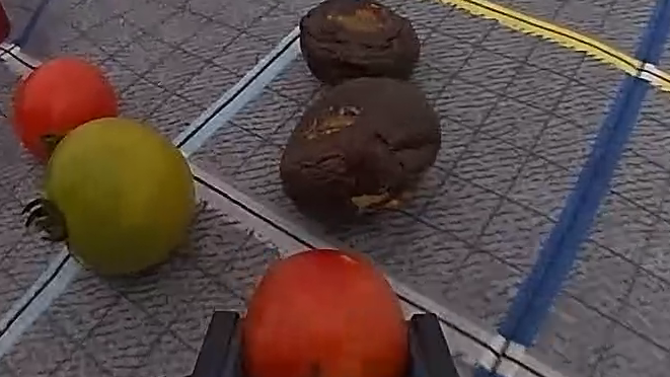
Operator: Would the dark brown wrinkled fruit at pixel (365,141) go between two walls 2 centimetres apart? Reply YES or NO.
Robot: NO.
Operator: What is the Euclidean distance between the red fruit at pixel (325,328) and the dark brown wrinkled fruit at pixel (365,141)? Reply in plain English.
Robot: Straight-line distance, the red fruit at pixel (325,328) to the dark brown wrinkled fruit at pixel (365,141): 4.7 centimetres.
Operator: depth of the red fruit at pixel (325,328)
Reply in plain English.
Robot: The red fruit at pixel (325,328) appears at a camera distance of 10.7 centimetres.
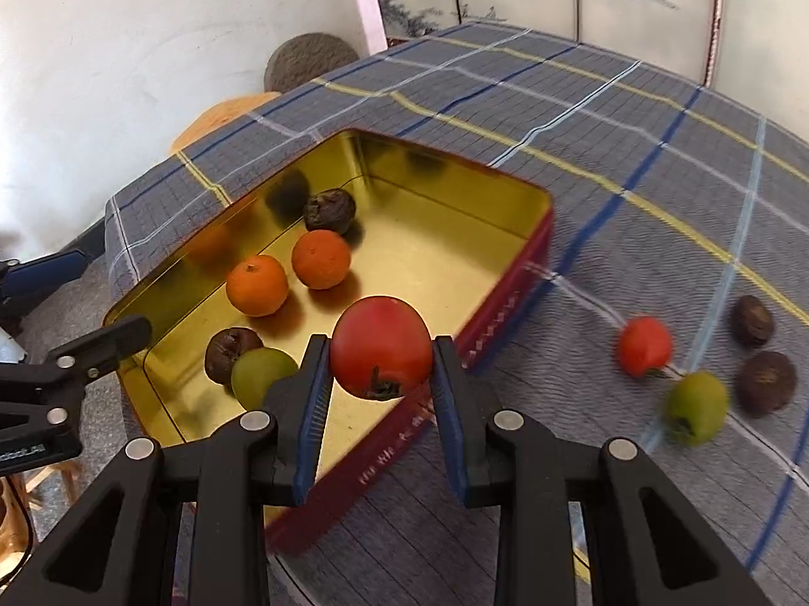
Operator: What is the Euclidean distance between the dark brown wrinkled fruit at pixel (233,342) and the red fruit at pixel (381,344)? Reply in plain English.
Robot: Straight-line distance, the dark brown wrinkled fruit at pixel (233,342) to the red fruit at pixel (381,344): 13.0 centimetres.
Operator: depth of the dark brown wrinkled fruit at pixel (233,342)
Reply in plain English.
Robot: The dark brown wrinkled fruit at pixel (233,342) appears at a camera distance of 20.3 centimetres.
